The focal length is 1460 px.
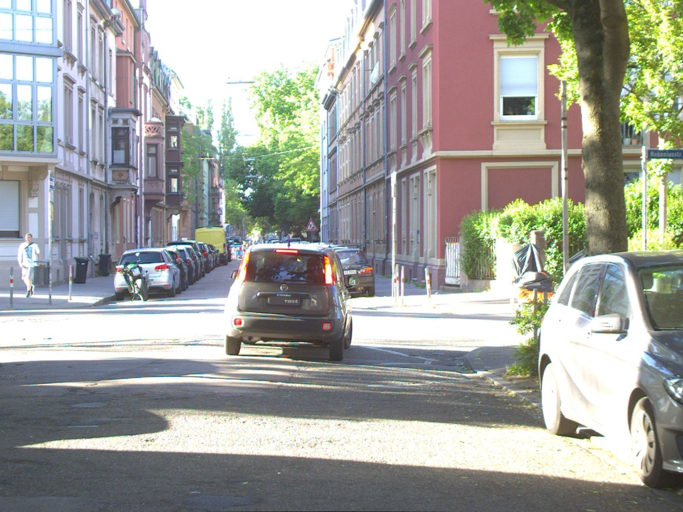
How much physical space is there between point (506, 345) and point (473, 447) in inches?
474

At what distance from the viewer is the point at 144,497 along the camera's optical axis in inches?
338

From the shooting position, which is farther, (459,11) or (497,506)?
(459,11)

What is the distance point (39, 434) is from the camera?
11.6 metres

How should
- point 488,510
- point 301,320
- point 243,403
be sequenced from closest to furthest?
point 488,510 → point 243,403 → point 301,320

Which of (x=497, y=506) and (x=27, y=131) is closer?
(x=497, y=506)

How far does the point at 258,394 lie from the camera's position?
14.9 m

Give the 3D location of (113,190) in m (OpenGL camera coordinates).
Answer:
(-9.72, 2.76, -62.32)

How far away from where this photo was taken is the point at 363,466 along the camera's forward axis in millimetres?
10142

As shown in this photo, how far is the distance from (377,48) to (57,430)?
6095 centimetres

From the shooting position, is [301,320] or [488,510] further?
[301,320]

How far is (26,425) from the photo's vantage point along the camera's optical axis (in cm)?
1215

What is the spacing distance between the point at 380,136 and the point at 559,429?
58685 millimetres

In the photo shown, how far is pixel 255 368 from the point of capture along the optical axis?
17.6 metres

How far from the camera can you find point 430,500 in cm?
889

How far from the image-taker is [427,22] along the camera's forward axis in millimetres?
49824

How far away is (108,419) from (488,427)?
11.0 feet

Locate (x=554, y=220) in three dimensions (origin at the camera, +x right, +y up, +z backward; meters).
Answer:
(5.53, 0.92, -38.02)

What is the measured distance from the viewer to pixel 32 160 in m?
44.2

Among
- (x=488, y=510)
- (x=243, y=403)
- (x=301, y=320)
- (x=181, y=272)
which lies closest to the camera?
(x=488, y=510)

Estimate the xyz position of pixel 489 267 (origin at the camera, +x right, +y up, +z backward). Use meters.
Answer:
(4.13, -0.31, -40.88)

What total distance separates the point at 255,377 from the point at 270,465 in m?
6.48

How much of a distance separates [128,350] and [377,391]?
6.16 m
